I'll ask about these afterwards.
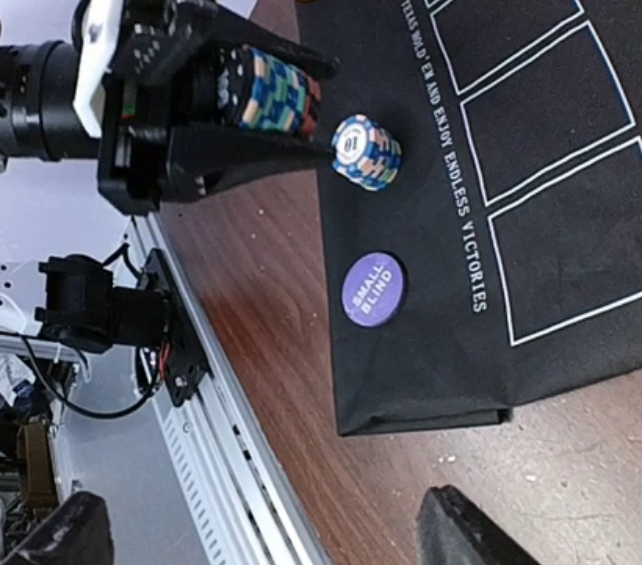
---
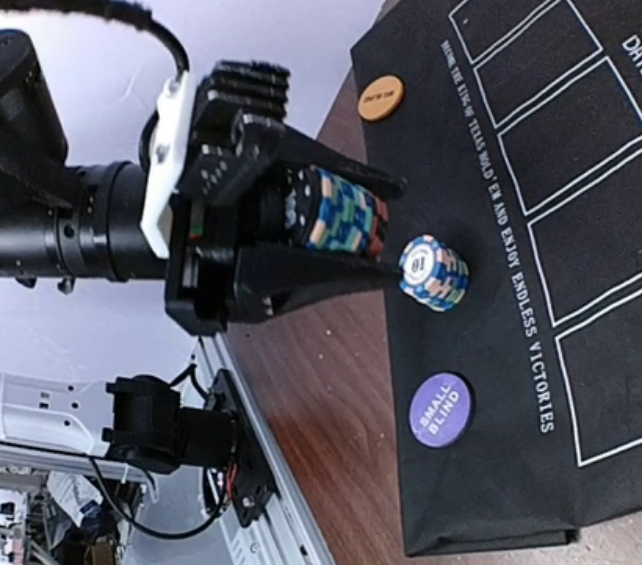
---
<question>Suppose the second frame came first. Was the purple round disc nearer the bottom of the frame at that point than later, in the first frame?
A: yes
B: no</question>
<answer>A</answer>
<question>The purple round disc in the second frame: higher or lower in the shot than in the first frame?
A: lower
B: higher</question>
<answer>A</answer>
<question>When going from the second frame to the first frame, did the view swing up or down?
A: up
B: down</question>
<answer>B</answer>
